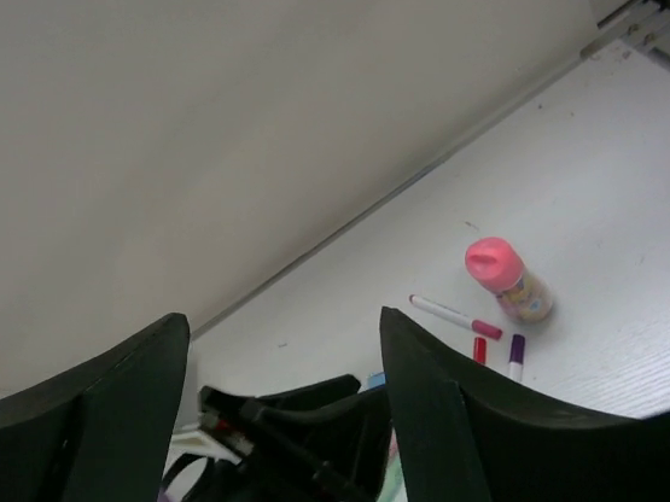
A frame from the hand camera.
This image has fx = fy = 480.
The purple-capped pen: nearer than 90 cm to the end effector's fingertips?
=> yes
